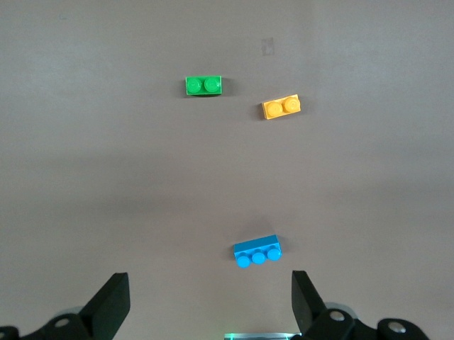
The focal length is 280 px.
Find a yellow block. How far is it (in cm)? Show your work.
Position in the image: (278, 108)
Opposite edges: (264, 111), (299, 102)
Apparent size = √((299 - 264)² + (111 - 102)²) = 36 px
Actual size ≈ 6.4 cm
Distance from the camera = focal length · actual size / apparent size = 280 · 6.4 / 36 = 49.8 cm
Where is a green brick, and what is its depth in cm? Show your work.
Position in the image: (199, 85)
Opposite edges: (186, 86), (221, 84)
Apparent size = √((221 - 186)² + (86 - 84)²) = 35 px
Actual size ≈ 6.1 cm
Distance from the camera = focal length · actual size / apparent size = 280 · 6.1 / 35 = 48.8 cm
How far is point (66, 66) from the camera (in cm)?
50.8
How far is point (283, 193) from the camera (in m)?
0.569
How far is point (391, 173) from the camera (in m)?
0.560
